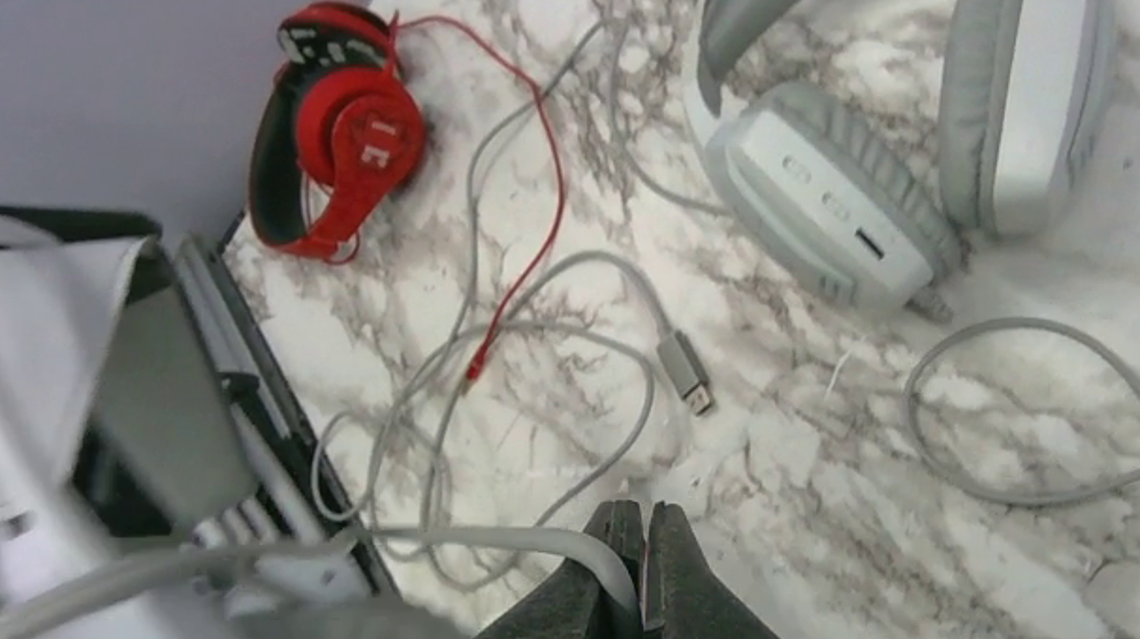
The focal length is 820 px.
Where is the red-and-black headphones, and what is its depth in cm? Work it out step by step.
Location: (343, 123)
Endpoints: (315, 257), (368, 12)
Size in the image = sqrt((368 - 315)**2 + (257 - 12)**2) = 251 px
Real size ~ 17.8 cm
Depth = focal length * real size / size in the image = 820 * 17.8 / 251 = 58.2 cm
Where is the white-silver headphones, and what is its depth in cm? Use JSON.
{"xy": [815, 183], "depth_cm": 31.6}
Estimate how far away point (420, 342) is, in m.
0.569
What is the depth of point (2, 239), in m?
0.195
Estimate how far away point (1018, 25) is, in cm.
28.0
